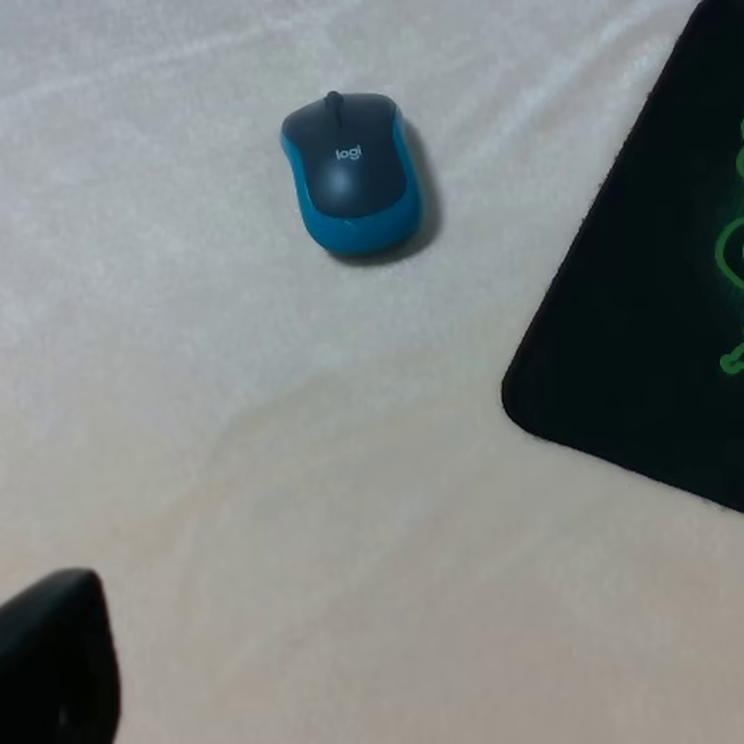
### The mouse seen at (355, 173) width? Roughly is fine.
5 cm, roughly.

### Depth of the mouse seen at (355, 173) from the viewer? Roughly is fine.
Roughly 41 cm from the viewpoint.

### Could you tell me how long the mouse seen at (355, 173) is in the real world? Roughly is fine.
8 cm or so.

